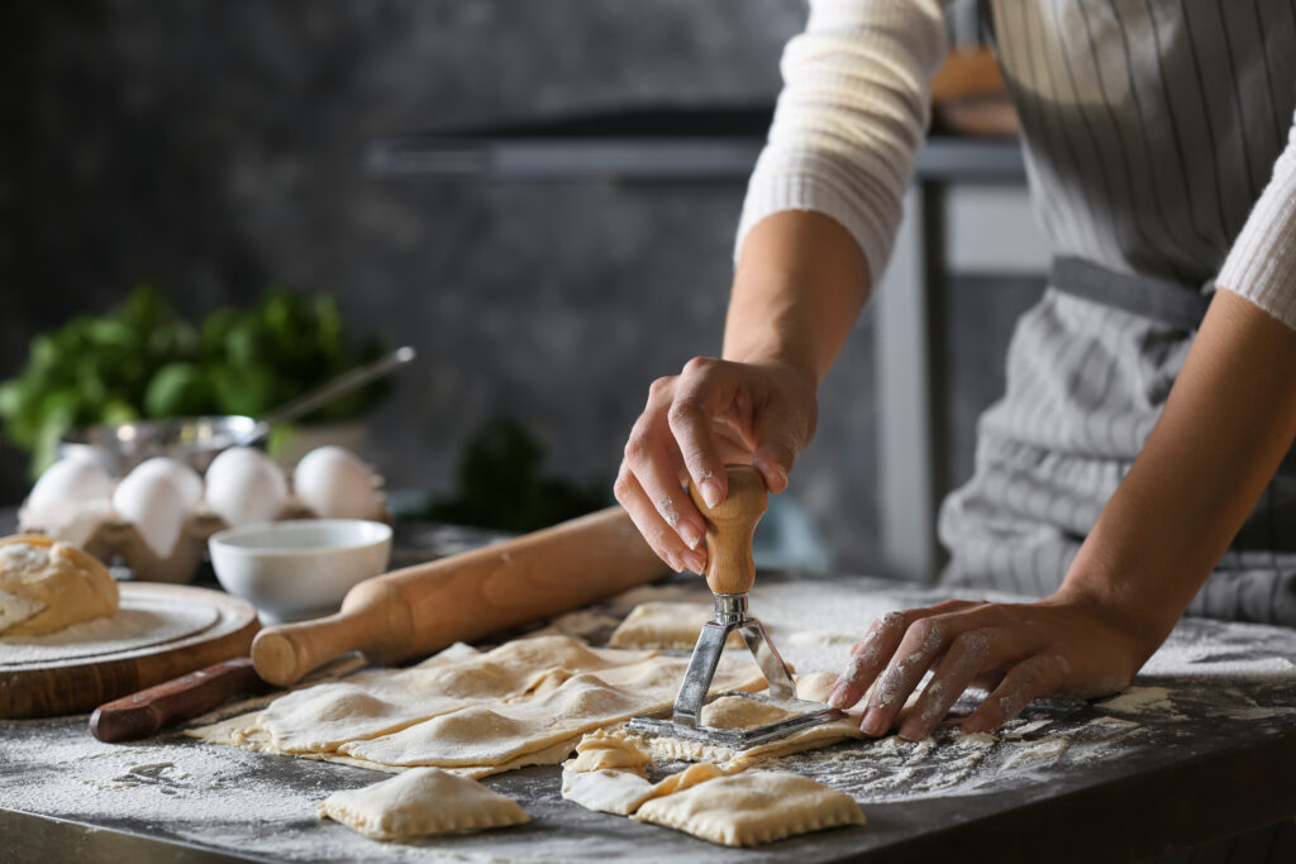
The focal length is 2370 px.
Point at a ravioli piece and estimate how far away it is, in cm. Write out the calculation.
Location: (753, 810)
Opposite edges: (632, 817), (857, 805)
Apparent size = √((857 − 632)² + (817 − 805)²) = 225 px
Real size ≈ 10.2 cm
Distance = focal length × real size / apparent size = 2370 × 10.2 / 225 = 107.4 cm
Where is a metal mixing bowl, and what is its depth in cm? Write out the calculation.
Location: (162, 440)
Opposite edges: (58, 450), (263, 433)
Apparent size = √((263 − 58)² + (450 − 433)²) = 206 px
Real size ≈ 14.3 cm
Distance = focal length × real size / apparent size = 2370 × 14.3 / 206 = 164.5 cm
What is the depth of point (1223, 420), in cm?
125.0
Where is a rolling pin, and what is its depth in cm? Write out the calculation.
Location: (466, 596)
Opposite edges: (252, 658), (644, 542)
Apparent size = √((644 − 252)² + (658 − 542)²) = 409 px
Real size ≈ 23.8 cm
Distance = focal length × real size / apparent size = 2370 × 23.8 / 409 = 137.9 cm
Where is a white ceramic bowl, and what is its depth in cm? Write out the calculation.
Location: (299, 563)
Opposite edges: (217, 572), (390, 553)
Apparent size = √((390 − 217)² + (572 − 553)²) = 174 px
Real size ≈ 10.3 cm
Distance = focal length × real size / apparent size = 2370 × 10.3 / 174 = 140.3 cm
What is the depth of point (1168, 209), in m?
1.449
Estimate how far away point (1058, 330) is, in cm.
152.8
